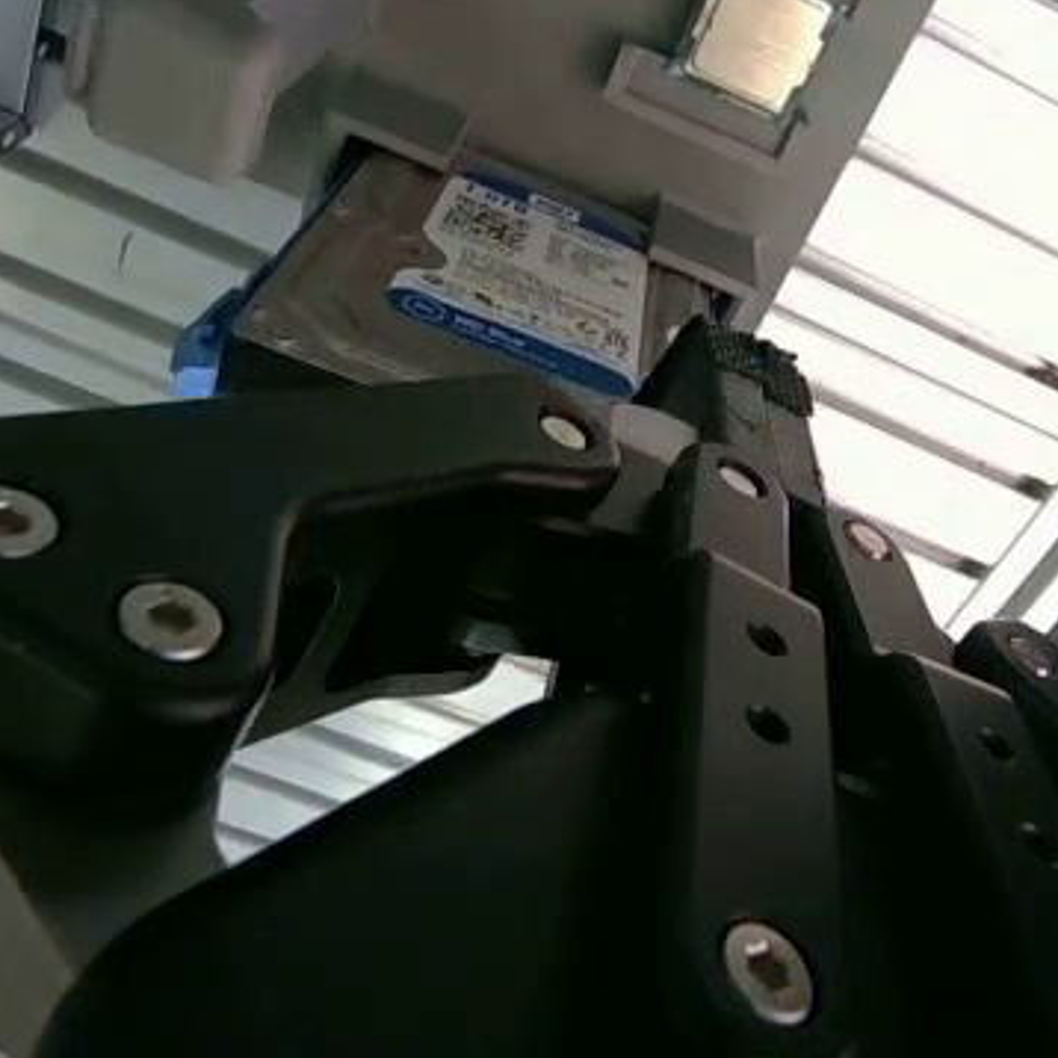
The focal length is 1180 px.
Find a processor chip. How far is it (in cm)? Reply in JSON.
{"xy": [758, 36], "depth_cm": 32.0}
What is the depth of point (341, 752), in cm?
50.2
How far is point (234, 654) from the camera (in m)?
0.071
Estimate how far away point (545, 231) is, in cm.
31.9
